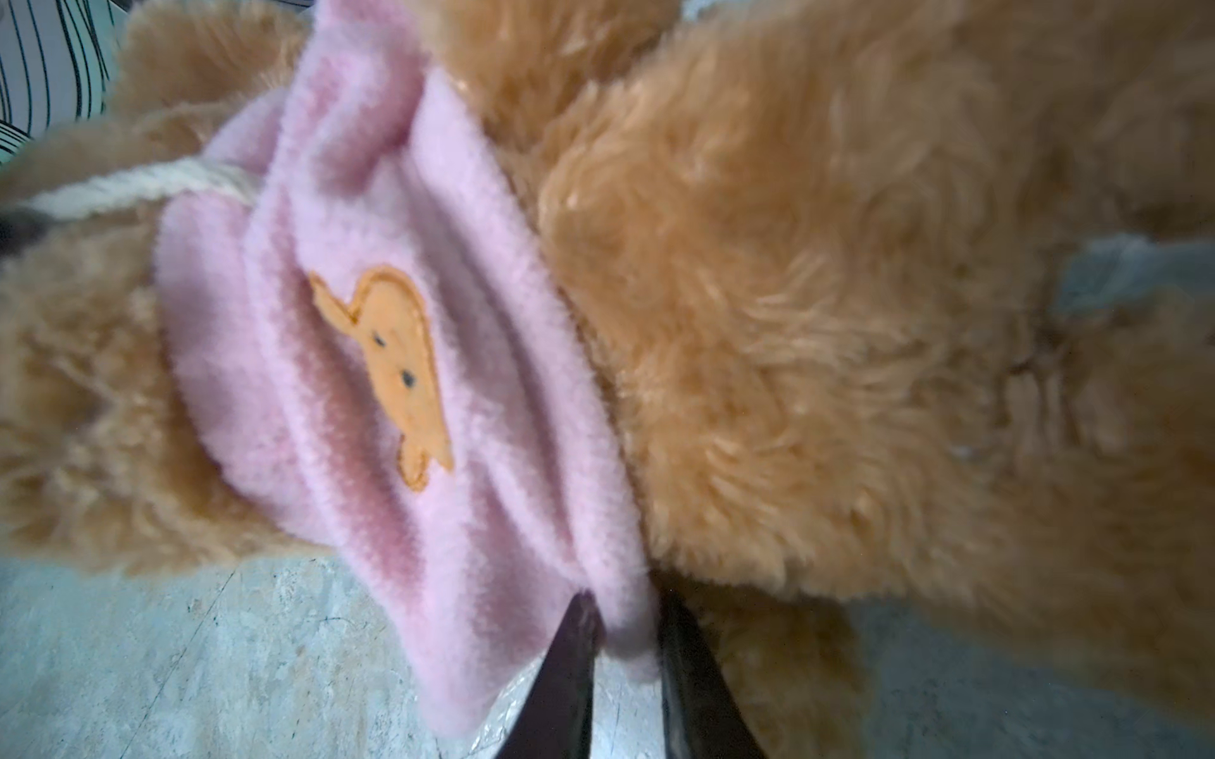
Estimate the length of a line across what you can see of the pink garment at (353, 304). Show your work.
Physical size: about 12.5 cm
Opposite edges: (262, 97), (515, 674)
Apparent size = sqrt((515 - 262)^2 + (674 - 97)^2) = 630 px
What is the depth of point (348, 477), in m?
0.085
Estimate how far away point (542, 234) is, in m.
0.070
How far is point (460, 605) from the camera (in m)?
0.084
